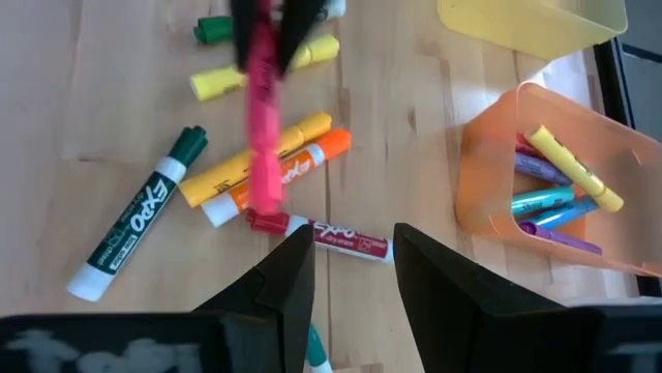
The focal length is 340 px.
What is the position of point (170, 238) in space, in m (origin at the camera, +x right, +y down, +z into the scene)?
(-0.104, 0.036, 0.218)

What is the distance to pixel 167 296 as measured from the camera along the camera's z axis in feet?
0.691

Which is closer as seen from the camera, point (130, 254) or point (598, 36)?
point (130, 254)

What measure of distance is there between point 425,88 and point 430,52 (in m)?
0.041

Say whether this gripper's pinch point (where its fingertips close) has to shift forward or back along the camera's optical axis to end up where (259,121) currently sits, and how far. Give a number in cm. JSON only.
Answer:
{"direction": "forward", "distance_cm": 5.2}

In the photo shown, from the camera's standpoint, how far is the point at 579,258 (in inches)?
11.10

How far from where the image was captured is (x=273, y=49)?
0.171 metres

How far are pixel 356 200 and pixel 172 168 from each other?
0.136 metres

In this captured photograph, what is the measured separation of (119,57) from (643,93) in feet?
1.846

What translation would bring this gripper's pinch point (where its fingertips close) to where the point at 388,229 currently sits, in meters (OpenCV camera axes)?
(0.038, 0.019, 0.165)

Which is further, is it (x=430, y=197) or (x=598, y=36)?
(x=598, y=36)

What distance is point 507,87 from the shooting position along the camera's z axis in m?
0.354

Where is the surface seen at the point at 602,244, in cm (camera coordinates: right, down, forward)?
(28.6, 6.3, 34.8)

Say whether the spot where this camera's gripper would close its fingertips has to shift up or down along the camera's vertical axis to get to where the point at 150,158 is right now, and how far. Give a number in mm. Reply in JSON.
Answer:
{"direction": "up", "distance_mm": 36}

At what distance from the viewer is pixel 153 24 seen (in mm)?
241

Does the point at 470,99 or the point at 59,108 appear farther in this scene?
the point at 470,99

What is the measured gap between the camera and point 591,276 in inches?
13.46

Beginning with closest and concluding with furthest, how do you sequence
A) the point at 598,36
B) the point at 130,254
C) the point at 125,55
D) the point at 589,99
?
1. the point at 130,254
2. the point at 125,55
3. the point at 598,36
4. the point at 589,99

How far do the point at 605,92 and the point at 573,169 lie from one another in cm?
17.1

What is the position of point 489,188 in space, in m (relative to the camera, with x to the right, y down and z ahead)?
(0.126, 0.003, 0.263)

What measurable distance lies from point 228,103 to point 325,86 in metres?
0.081

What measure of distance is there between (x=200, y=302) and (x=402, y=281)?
0.162m

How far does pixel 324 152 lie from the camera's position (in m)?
0.251

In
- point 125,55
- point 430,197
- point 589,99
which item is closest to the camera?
point 125,55

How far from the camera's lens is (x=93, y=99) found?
0.715 ft

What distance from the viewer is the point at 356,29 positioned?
302 millimetres

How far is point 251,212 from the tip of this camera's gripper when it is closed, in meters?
0.136
